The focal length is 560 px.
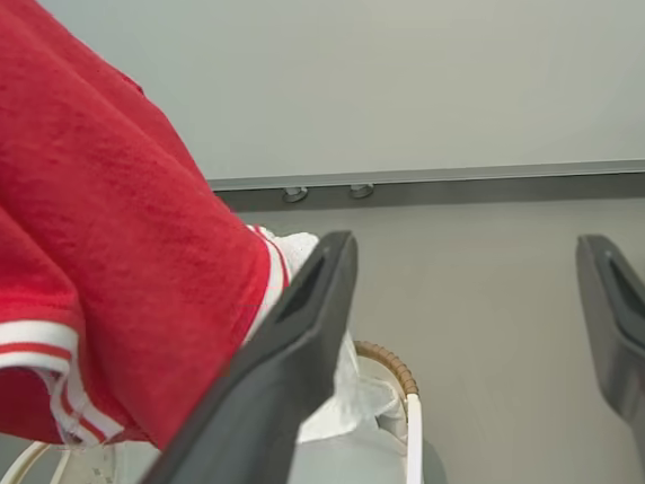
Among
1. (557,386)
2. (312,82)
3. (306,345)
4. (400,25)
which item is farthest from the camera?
(312,82)

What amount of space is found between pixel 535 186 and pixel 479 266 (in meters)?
0.177

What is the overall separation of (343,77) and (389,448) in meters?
0.426

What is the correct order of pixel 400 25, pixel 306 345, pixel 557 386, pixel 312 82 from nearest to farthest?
1. pixel 306 345
2. pixel 557 386
3. pixel 400 25
4. pixel 312 82

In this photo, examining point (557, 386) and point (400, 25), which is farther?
point (400, 25)

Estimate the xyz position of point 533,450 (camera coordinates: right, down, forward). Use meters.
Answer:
(0.199, 0.200, 0.506)

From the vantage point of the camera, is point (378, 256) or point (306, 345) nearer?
point (306, 345)

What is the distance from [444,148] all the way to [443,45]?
0.144 meters

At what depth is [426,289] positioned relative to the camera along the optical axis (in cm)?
68.8

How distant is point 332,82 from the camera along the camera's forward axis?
68.2cm

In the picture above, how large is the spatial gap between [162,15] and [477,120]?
0.393 metres

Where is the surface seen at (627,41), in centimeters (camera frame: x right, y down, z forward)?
(33.3, -22.2, 54.1)

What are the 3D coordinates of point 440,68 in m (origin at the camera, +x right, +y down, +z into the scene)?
(0.137, -0.205, 0.628)

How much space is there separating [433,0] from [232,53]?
0.255m

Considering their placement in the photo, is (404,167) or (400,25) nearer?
(400,25)

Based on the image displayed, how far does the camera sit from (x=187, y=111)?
2.531 feet

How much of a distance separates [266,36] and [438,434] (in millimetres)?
483

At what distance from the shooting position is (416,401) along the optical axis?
407 millimetres

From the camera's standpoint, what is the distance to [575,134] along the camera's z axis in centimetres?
63.7

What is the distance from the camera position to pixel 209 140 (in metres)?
0.799

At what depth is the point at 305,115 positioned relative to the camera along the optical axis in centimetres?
72.8

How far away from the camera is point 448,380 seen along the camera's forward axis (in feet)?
1.927

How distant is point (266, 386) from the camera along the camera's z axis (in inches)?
3.14
